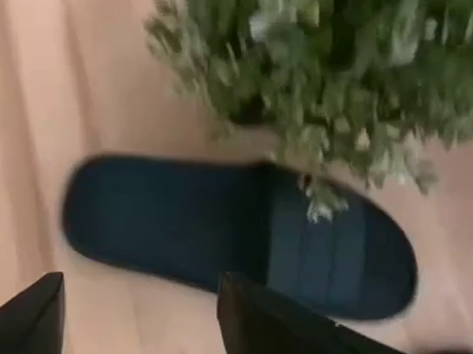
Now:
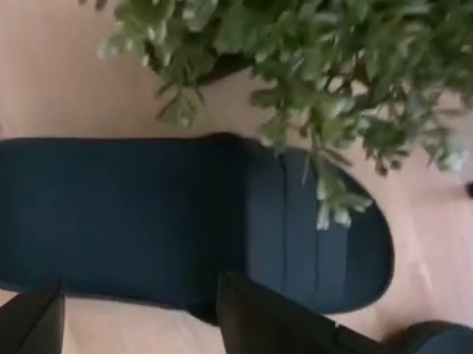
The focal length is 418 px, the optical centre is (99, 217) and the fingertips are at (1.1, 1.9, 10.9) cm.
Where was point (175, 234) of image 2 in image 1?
[220, 232]
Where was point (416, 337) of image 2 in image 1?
out of view
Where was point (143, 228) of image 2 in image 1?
[196, 225]
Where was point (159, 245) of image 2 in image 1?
[207, 238]
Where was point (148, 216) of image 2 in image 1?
[201, 217]
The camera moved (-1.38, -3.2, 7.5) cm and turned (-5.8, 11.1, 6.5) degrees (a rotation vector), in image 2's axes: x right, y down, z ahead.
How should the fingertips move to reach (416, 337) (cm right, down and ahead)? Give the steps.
In image 1: out of view, so can't triangulate
Depth ≈ 26.4 cm
Right of the camera ≈ 20.3 cm
Down from the camera ≈ 7.7 cm
From the fingertips = (right, down, depth) − fingertips = (20.3, 7.7, 26.4) − (1.1, 1.9, 10.9) = (19.2, 5.8, 15.5) cm
Would the fingertips close on that exact spot? no
